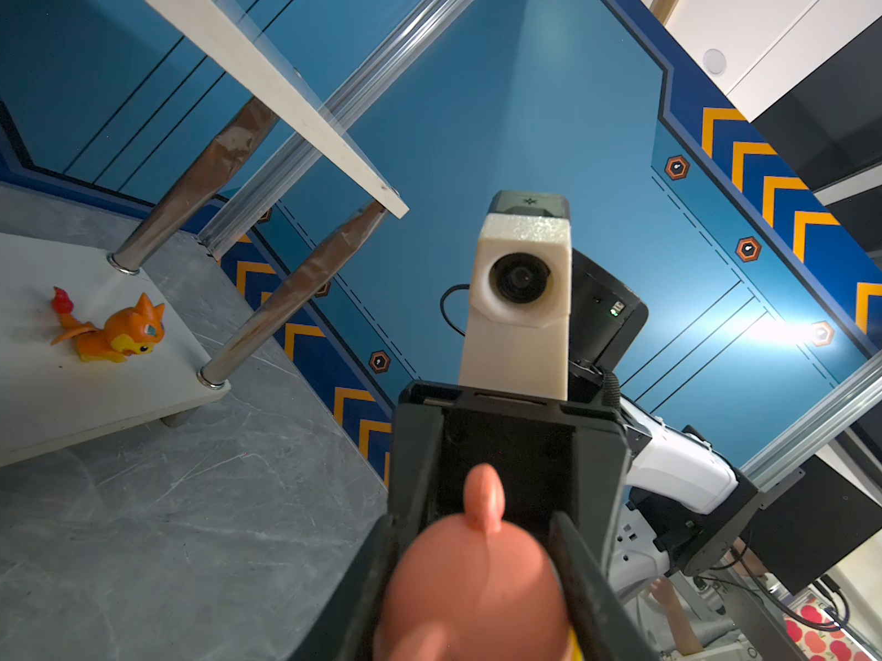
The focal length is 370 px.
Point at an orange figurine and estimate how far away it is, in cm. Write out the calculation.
Pixel: (131, 334)
Edge pixels: (61, 323), (163, 330)
Size in the image = √((163 - 61)² + (330 - 323)²) = 102 px
Real size ≈ 8.4 cm
Distance = focal length × real size / size in the image = 370 × 8.4 / 102 = 30.5 cm
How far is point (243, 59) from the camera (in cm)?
15.6
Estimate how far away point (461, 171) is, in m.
0.751
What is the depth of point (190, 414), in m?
0.447
